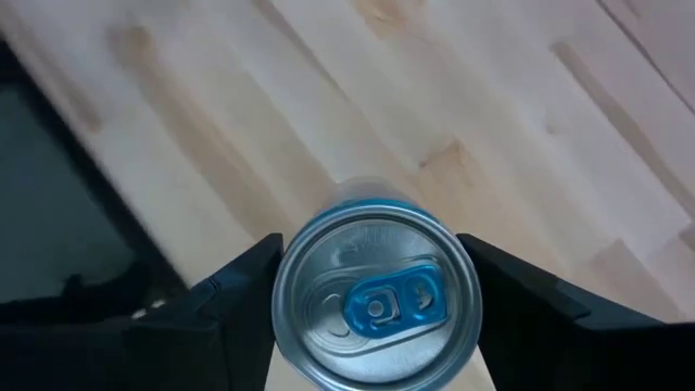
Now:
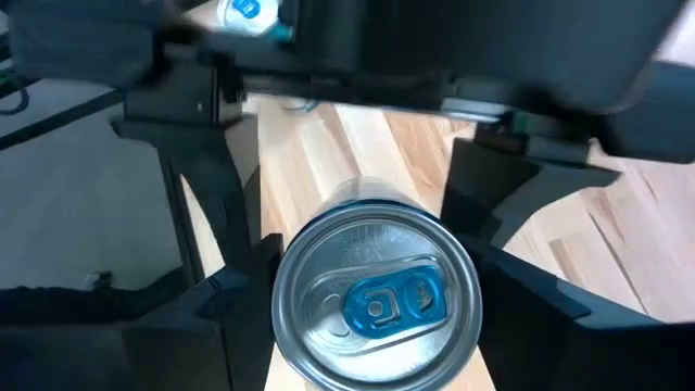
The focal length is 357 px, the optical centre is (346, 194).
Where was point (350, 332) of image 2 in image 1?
moved
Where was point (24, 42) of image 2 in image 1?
moved
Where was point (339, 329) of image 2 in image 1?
moved
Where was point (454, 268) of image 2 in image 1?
moved
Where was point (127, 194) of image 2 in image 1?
[0, 159]
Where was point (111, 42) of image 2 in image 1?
out of view
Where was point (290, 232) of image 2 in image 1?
[229, 136]
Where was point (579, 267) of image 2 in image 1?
[589, 65]
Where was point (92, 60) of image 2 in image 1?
out of view
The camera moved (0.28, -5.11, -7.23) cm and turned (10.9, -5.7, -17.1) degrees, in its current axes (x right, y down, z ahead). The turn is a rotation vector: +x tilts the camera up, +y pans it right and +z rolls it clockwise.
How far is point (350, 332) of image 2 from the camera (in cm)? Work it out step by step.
In image 1: it moved, so can't triangulate
Depth by eye ≈ 9.1 cm
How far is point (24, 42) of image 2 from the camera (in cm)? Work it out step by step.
In image 1: it moved, so can't triangulate
Depth by eye ≈ 7.8 cm
